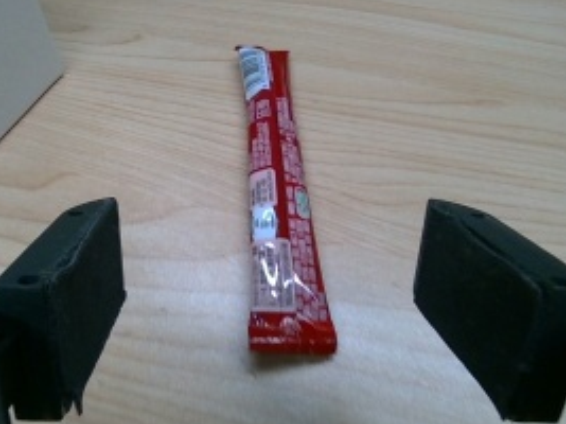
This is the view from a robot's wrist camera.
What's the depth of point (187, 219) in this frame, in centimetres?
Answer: Approx. 17.0 cm.
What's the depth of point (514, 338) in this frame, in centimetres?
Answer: Approx. 7.9 cm.
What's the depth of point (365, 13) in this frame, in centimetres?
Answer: Approx. 25.6 cm.
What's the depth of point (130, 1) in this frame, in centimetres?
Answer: Approx. 25.8 cm.
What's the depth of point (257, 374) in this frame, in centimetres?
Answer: Approx. 13.8 cm.
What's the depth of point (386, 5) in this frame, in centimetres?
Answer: Approx. 26.2 cm.
